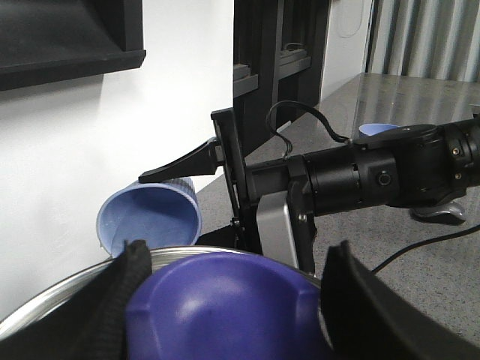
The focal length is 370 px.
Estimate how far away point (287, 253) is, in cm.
24.5
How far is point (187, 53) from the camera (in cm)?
68.1
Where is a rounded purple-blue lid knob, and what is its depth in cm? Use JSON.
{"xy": [224, 307], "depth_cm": 11.0}
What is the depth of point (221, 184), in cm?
87.1
